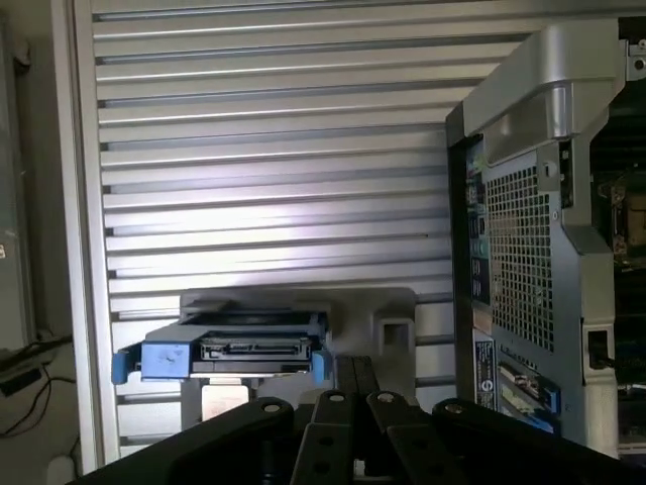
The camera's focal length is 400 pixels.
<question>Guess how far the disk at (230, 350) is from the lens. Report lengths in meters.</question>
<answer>0.217 m</answer>
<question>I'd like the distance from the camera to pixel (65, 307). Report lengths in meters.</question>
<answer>1.179 m</answer>
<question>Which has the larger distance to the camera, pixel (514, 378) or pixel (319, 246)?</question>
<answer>Pixel (319, 246)</answer>
